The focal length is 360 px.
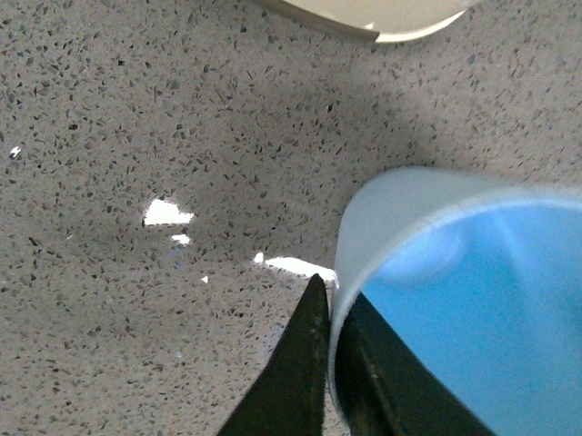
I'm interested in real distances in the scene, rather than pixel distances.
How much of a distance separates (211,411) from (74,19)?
0.526 feet

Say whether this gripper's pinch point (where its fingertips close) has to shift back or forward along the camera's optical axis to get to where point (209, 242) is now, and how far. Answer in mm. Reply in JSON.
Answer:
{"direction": "forward", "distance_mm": 42}

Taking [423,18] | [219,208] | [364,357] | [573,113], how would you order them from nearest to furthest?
[364,357], [423,18], [219,208], [573,113]

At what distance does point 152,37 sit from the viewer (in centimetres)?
12.5

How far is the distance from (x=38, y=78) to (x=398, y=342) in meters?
0.14

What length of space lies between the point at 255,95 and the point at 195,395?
5.00 inches

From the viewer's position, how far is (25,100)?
122 millimetres

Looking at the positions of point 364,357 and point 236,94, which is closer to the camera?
point 364,357

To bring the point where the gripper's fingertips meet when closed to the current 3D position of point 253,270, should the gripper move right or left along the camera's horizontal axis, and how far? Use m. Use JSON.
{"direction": "left", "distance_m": 0.026}

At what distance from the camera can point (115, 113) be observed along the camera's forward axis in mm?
128

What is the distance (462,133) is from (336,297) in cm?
10.9

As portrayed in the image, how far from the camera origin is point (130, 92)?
12.7cm

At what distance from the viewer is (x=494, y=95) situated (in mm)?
155

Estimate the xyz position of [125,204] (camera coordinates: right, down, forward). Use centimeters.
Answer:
(-6.1, -0.7, 13.5)

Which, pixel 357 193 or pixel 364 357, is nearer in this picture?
pixel 364 357

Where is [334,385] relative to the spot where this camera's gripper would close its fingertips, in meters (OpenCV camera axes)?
(0.000, 0.020, -0.017)

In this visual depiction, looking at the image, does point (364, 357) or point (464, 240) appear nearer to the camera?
point (364, 357)

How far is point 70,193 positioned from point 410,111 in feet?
0.44

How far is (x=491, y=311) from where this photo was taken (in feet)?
0.44

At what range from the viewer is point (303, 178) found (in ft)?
0.48

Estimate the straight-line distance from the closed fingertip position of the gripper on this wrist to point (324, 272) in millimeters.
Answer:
55

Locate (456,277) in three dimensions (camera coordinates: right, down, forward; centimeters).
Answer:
(7.1, 2.3, 15.4)

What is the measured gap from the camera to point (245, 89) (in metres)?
0.14

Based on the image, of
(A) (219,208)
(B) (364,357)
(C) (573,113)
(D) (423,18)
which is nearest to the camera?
(B) (364,357)

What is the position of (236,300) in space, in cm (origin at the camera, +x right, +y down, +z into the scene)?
(-2.2, 3.2, 15.1)

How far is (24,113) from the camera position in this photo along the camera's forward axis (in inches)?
4.81

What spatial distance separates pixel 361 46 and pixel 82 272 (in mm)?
137
